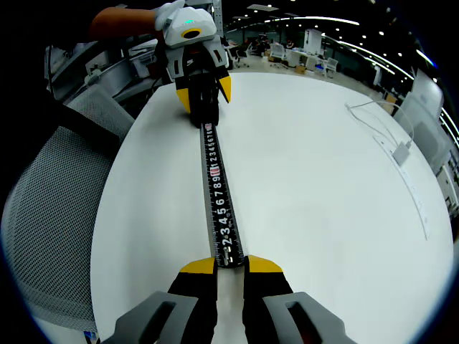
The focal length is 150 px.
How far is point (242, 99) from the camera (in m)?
0.301
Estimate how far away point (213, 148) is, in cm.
19.6
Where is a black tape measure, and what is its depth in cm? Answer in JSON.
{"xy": [222, 223], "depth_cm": 13.5}
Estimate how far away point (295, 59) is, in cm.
285.3
